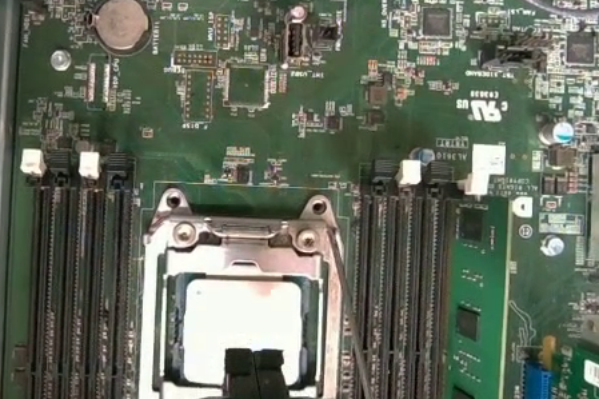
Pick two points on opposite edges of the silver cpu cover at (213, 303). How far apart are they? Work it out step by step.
Actual span ≈ 7.5 cm
Endpoints: (143, 301), (340, 308)
Apparent span = √((340 − 143)² + (308 − 301)²) = 197 px
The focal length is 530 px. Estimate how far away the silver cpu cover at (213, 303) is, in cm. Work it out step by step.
Depth = focal length × actual span ÷ apparent span = 530 × 7.5 ÷ 197 = 20.2 cm
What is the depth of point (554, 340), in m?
0.194
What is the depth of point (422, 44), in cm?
20.7
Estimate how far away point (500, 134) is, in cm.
20.7
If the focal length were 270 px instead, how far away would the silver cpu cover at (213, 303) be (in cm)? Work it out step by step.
Depth = focal length × actual span ÷ apparent span = 270 × 7.5 ÷ 197 = 10.3 cm
